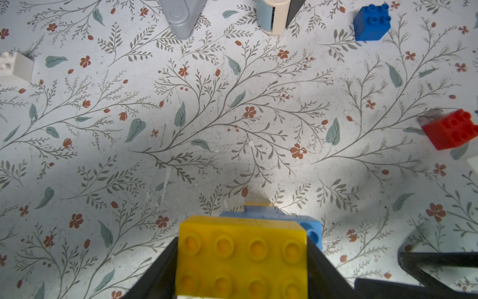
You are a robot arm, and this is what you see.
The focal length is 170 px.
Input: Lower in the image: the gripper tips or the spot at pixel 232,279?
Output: the spot at pixel 232,279
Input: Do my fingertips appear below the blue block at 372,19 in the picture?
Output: yes
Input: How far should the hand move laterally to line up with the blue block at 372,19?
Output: 16.9 cm right
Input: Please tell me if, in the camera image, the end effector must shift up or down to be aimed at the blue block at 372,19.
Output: up
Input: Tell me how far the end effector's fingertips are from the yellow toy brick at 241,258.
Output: about 1.7 cm
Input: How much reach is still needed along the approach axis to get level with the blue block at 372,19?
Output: about 19.6 cm
